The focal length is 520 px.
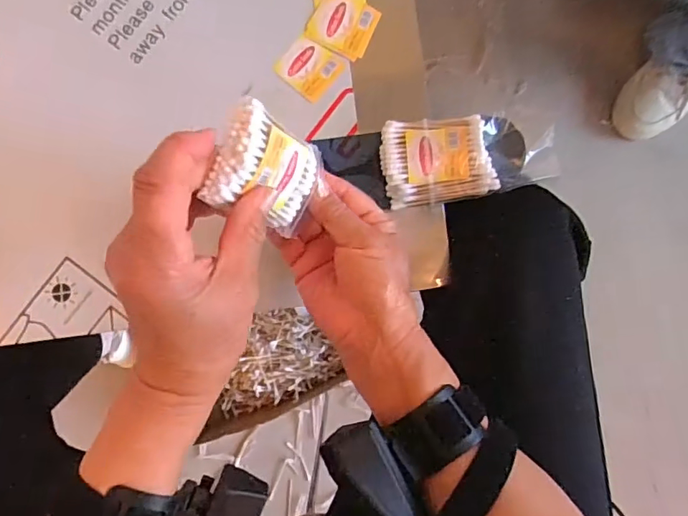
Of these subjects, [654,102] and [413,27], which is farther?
[654,102]

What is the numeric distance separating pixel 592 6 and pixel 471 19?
0.182 meters

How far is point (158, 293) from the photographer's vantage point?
22.4 centimetres

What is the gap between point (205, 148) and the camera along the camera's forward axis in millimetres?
239

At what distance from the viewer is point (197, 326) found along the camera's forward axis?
0.241 metres

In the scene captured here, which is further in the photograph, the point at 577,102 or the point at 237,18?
the point at 577,102

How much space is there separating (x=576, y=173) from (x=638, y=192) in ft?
0.345

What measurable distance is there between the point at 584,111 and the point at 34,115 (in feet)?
2.669

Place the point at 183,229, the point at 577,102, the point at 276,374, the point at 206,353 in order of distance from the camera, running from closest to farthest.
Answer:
1. the point at 183,229
2. the point at 206,353
3. the point at 276,374
4. the point at 577,102

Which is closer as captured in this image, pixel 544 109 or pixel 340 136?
pixel 340 136

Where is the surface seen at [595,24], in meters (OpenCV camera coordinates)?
(0.393, -0.367, 0.799)

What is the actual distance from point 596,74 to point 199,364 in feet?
2.750

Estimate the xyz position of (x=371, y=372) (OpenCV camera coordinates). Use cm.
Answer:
(1.6, 7.0, 31.4)

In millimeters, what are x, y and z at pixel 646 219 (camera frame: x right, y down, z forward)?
(517, -65, 877)

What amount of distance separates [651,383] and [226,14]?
0.844 metres

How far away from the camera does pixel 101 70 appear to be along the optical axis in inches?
15.53

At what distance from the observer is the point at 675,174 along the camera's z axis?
832 millimetres

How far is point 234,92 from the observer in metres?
0.395

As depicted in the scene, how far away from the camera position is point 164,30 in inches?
15.61

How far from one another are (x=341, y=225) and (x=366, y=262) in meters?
0.028

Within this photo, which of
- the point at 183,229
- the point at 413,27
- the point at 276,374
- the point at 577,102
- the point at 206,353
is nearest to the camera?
the point at 183,229

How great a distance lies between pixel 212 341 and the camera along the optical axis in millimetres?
248

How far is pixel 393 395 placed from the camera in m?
0.310
